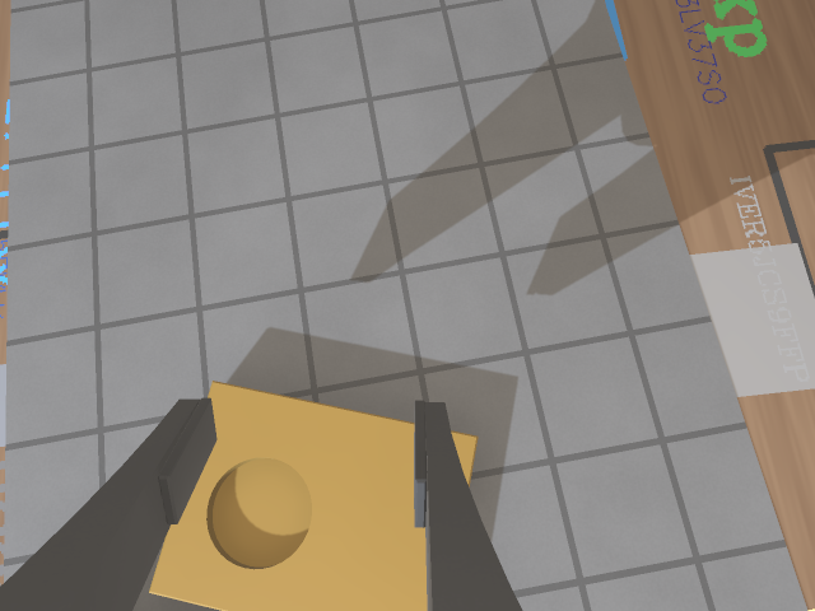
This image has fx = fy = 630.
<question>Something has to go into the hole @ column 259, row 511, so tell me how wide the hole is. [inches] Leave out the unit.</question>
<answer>1.2</answer>
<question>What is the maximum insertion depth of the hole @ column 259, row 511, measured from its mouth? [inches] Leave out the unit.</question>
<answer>0.2</answer>
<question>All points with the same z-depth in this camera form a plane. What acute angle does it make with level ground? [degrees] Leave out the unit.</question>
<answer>17</answer>
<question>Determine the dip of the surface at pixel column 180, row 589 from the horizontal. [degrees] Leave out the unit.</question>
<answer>0</answer>
